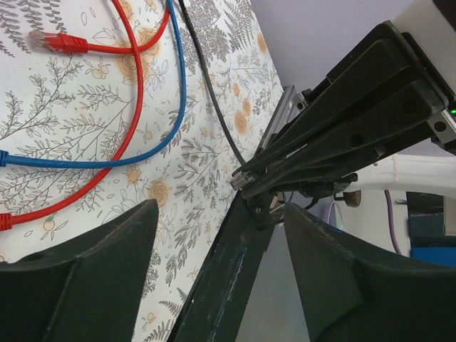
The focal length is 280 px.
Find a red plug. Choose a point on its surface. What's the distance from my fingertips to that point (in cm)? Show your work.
Where the fingertips would meet: at (219, 207), depth ~ 14.9 cm
Red plug: at (64, 43), depth ~ 22.2 cm
Forward = object depth - fingertip depth = 22.2 - 14.9 = 7.3 cm
Right of the fingertips ~ -12.6 cm
Down from the fingertips ~ -12.3 cm
Distance = sqrt(forward**2 + right**2 + down**2) = sqrt(7.3**2 + (-12.6)**2 + (-12.3)**2) = 19.1 cm
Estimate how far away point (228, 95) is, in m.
0.447
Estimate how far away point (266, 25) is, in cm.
60.8
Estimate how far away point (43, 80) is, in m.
0.218
